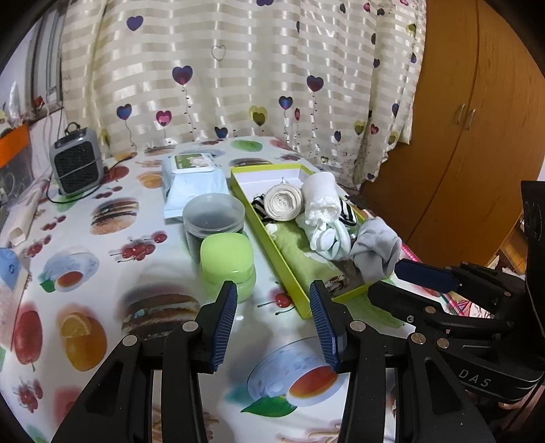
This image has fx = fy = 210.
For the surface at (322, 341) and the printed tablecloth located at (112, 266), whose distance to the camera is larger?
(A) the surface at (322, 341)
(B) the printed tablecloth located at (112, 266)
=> (B)
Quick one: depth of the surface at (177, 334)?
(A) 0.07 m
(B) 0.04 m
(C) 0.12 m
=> (A)
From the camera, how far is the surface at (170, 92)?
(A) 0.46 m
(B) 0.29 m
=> (A)
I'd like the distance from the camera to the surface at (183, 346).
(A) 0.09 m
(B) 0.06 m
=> (B)
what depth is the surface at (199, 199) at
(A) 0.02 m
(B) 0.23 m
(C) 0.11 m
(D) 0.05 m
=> (B)
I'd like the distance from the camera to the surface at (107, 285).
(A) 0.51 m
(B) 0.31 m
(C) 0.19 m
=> (C)
